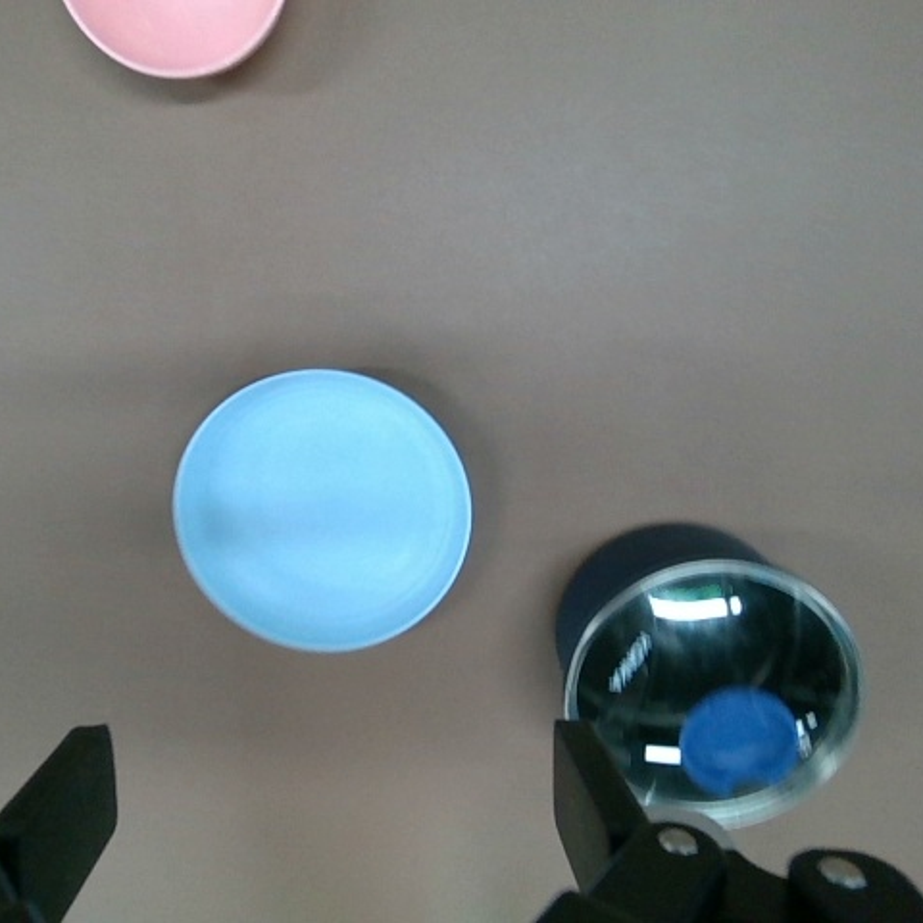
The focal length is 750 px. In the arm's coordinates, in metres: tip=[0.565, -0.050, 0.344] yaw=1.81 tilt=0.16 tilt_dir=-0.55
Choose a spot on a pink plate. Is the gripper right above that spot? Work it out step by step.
Pink plate: at (154, 37)
Spot straight below the gripper: (419, 439)
Error right in the image ≈ -0.159 m
Error up in the image ≈ 0.249 m
Image right, in the arm's axes = (cos(yaw), sin(yaw)) = (cos(1.81), sin(1.81)) = (-0.237, 0.972)
Image up, in the arm's axes = (-sin(yaw), cos(yaw)) = (-0.972, -0.237)
Move = error right · image right + error up · image up = -0.159 · (-0.237, 0.972) + 0.249 · (-0.972, -0.237) = (-0.204, -0.214) m
Goal = tip + move = (0.565, -0.050) + (-0.204, -0.214) = (0.361, -0.264) m
Distance to move = √((-0.204)² + (-0.214)²) = 0.296 m
Lined up (within 0.02 m)? 0.296 ≥ 0.02, so no
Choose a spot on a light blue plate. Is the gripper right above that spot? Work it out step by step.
Light blue plate: at (325, 504)
Spot straight below the gripper: (419, 439)
Error right in the image ≈ -0.065 m
Error up in the image ≈ -0.046 m
Image right, in the arm's axes = (cos(yaw), sin(yaw)) = (cos(1.81), sin(1.81)) = (-0.237, 0.972)
Image up, in the arm's axes = (-sin(yaw), cos(yaw)) = (-0.972, -0.237)
Move = error right · image right + error up · image up = -0.065 · (-0.237, 0.972) + (-0.046) · (-0.972, -0.237) = (0.060, -0.052) m
Goal = tip + move = (0.565, -0.050) + (0.060, -0.052) = (0.625, -0.102) m
Distance to move = √(0.060² + (-0.052)²) = 0.079 m
Lined up (within 0.02 m)? 0.079 ≥ 0.02, so no
